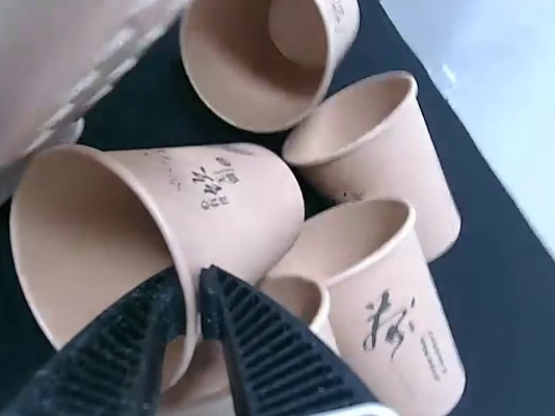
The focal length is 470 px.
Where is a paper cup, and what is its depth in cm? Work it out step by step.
Pixel: (359, 248)
Edge pixels: (319, 214), (463, 385)
Size in the image = sqrt((463 - 319)^2 + (385 - 214)^2) = 224 px
Real size ≈ 9.8 cm
Depth = focal length * real size / size in the image = 470 * 9.8 / 224 = 20.6 cm
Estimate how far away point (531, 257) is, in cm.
41.7
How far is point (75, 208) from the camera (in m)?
0.159
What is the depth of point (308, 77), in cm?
26.2
